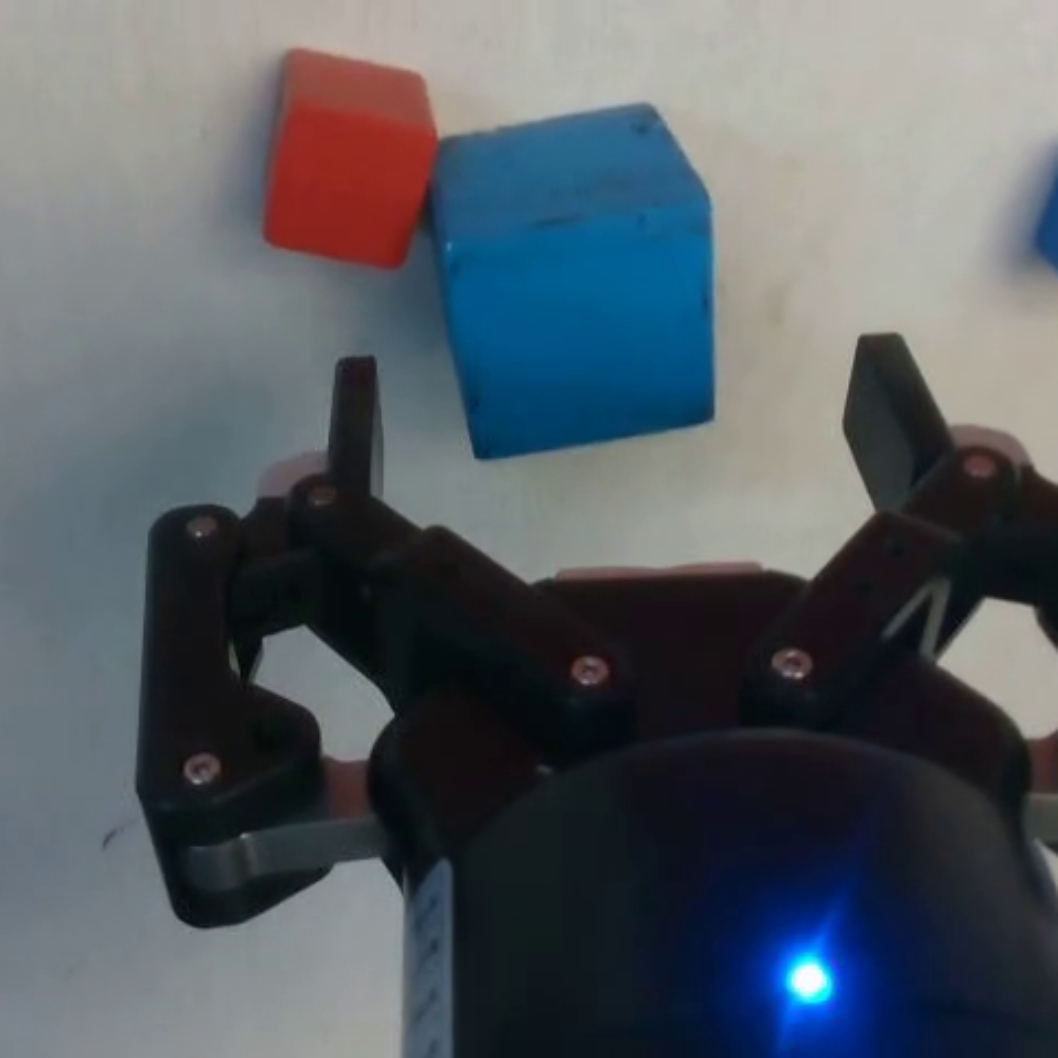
Q: If a scanner bar swept this photo starting at its right side, which would it pass over sooner, the small red block @ (351, 162) or the big blue block @ (574, 274)?
[A] the big blue block
[B] the small red block
A: [A]
Q: If the robot finishes with the small red block @ (351, 162) and moves on to the big blue block @ (574, 274), is its sideways motion in the image to the right or left?
[A] right
[B] left
A: [A]
